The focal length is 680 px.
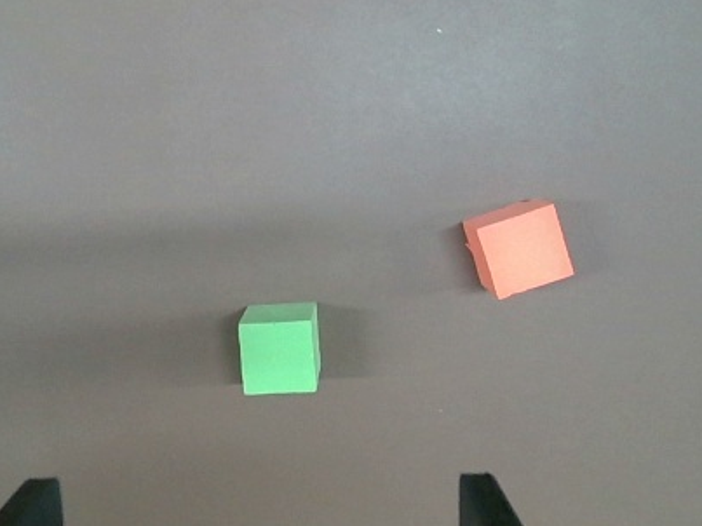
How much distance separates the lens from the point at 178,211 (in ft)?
1.879

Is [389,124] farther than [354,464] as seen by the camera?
No

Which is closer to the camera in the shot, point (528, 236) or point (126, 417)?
point (528, 236)

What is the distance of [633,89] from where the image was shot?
0.560 meters

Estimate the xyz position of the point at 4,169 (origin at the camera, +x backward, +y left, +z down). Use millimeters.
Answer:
(-563, 301, -81)

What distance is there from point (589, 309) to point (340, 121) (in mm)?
267

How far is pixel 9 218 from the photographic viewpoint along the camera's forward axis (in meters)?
0.571

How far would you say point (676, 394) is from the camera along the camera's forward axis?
1.997 ft

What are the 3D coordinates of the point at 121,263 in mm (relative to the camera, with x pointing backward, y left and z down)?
(-580, 202, 1)

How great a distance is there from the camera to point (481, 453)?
617mm

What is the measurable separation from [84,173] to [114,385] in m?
0.192

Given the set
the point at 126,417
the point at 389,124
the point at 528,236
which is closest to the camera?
the point at 528,236

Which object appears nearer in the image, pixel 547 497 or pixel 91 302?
pixel 91 302

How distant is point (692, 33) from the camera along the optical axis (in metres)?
0.552

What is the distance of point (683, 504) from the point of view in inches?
24.71

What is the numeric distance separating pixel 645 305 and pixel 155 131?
17.46 inches

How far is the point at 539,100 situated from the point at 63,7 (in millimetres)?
402

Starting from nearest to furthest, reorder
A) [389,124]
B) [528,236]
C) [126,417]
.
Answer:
[528,236] → [389,124] → [126,417]

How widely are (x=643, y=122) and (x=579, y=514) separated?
35.0 centimetres

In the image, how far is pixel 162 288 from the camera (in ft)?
1.918

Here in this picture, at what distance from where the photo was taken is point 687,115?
22.22 inches

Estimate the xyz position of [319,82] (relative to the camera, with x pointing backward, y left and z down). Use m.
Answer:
(-0.555, 0.027, -0.150)

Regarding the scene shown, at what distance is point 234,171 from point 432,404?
10.59 inches
